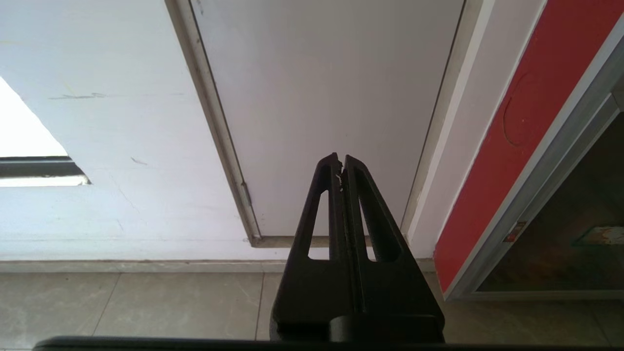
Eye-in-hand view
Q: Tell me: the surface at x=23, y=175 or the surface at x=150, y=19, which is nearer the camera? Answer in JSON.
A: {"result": "surface at x=150, y=19"}
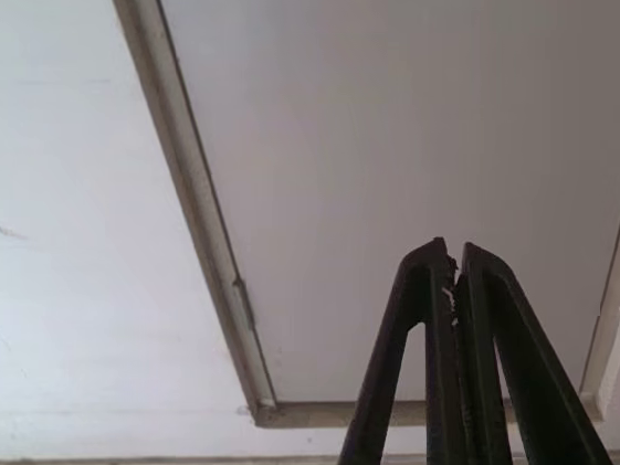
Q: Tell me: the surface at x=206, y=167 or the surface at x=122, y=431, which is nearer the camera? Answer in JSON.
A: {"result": "surface at x=206, y=167"}
